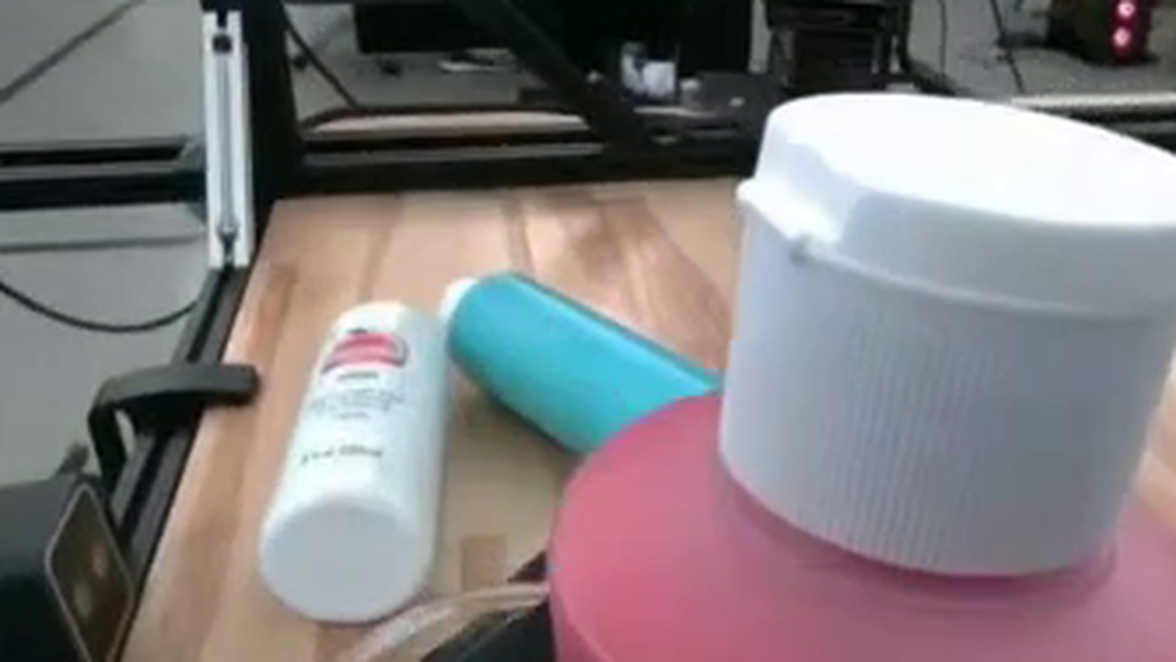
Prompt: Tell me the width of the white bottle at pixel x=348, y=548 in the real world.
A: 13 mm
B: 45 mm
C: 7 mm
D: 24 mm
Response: B

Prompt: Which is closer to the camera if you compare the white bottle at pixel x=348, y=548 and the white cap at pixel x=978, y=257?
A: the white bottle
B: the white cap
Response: B

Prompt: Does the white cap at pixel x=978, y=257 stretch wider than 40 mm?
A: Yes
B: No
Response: B

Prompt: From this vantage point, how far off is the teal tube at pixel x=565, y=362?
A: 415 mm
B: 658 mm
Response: A

